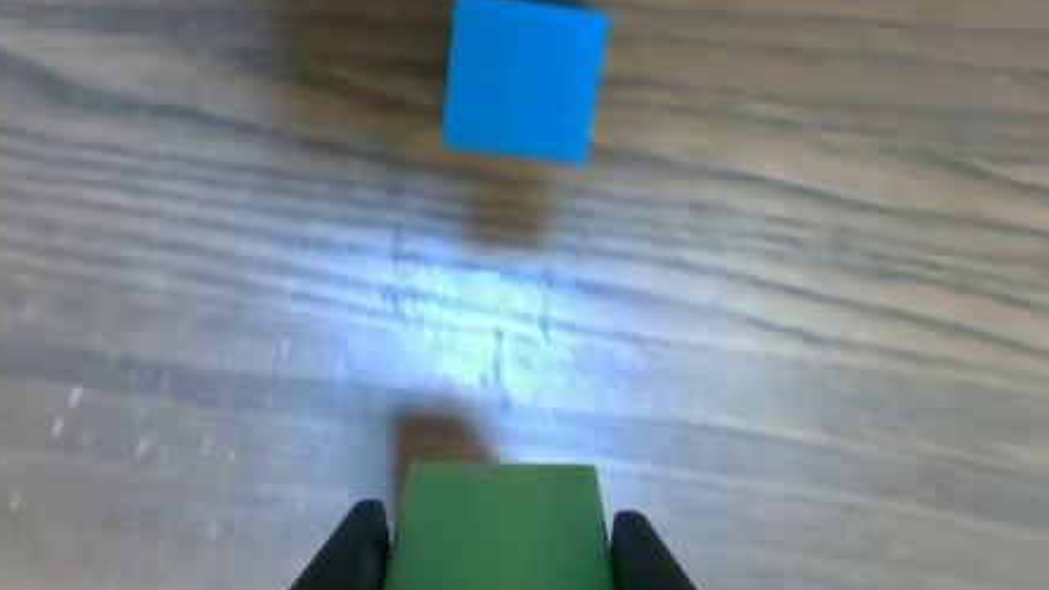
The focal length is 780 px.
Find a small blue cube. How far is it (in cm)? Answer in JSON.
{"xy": [524, 77], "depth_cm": 13.7}
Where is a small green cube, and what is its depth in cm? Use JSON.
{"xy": [496, 541], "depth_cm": 8.8}
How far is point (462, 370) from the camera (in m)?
0.186
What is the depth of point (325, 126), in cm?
16.5
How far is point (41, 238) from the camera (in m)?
0.172
